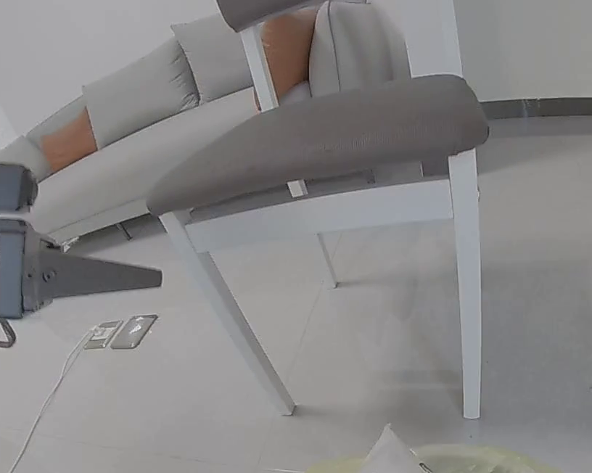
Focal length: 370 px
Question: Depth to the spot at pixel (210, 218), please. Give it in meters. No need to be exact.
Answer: 0.47

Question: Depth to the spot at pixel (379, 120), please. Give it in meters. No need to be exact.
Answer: 0.36

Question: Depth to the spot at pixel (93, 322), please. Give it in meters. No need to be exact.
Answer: 1.29

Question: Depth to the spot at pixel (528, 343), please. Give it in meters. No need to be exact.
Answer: 0.58

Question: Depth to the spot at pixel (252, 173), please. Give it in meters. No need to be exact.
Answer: 0.39

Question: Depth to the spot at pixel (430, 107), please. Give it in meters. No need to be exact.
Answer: 0.34

